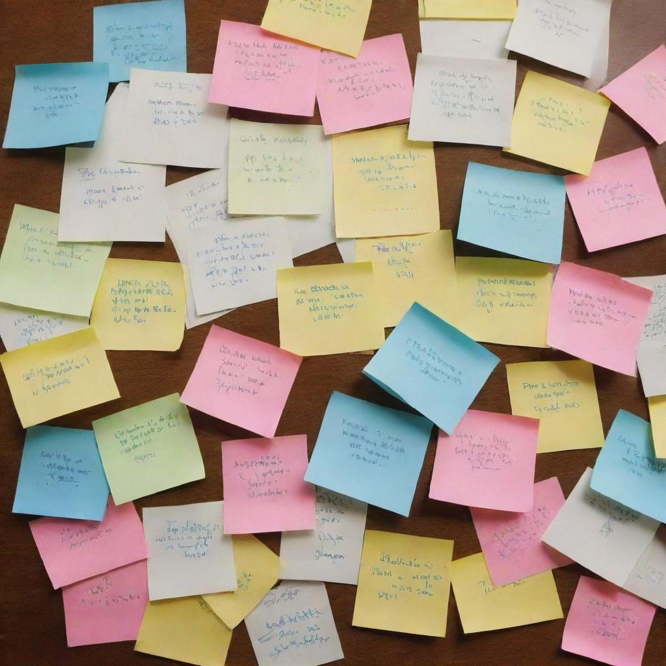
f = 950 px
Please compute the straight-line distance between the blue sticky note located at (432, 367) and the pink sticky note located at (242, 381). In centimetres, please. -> 14.0
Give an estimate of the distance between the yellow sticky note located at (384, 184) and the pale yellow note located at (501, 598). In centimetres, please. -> 32.5
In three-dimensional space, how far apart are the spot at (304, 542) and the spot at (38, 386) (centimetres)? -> 22.7
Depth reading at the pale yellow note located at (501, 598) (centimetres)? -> 72.5
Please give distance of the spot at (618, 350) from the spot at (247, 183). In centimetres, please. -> 30.0
